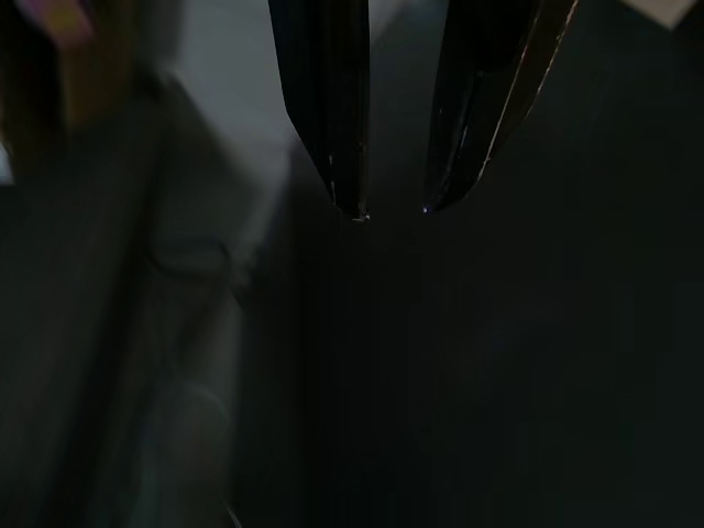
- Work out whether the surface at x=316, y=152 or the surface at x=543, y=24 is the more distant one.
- The surface at x=316, y=152, by depth.
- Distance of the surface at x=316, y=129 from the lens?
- Close to 8.0 cm.
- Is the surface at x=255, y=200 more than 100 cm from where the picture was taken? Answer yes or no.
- No.
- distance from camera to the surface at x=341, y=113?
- Somewhere near 7.6 cm.
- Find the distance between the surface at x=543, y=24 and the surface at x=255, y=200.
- Just about 83.5 cm.
